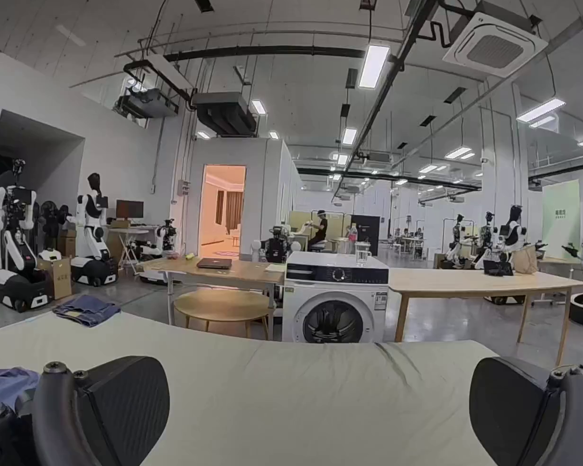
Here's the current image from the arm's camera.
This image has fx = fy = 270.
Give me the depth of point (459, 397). about 59.1 centimeters
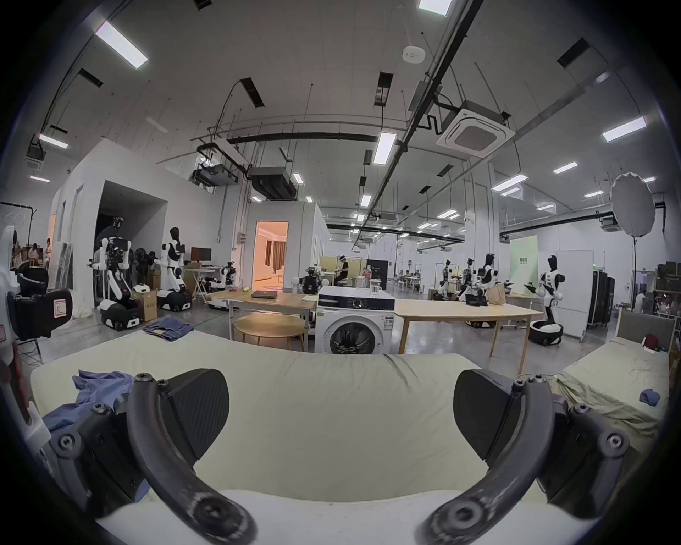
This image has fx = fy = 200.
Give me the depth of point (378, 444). about 42.0 centimeters
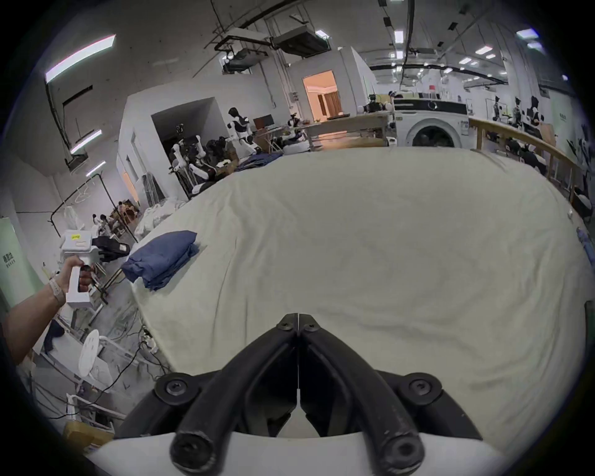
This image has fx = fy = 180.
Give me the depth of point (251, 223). about 43.7 centimeters
